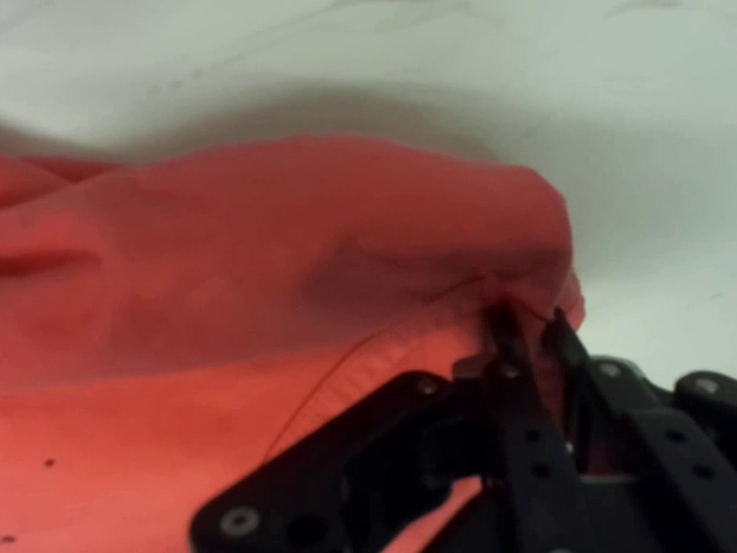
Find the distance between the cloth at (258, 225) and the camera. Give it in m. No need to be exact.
0.15 metres
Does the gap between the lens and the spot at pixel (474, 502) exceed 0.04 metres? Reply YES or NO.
YES
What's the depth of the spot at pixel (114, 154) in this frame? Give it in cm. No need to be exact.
16 centimetres
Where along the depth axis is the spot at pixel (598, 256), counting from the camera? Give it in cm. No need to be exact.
18 centimetres
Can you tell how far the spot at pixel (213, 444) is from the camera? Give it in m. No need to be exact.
0.18 metres
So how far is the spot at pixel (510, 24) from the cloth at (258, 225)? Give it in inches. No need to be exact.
3 inches
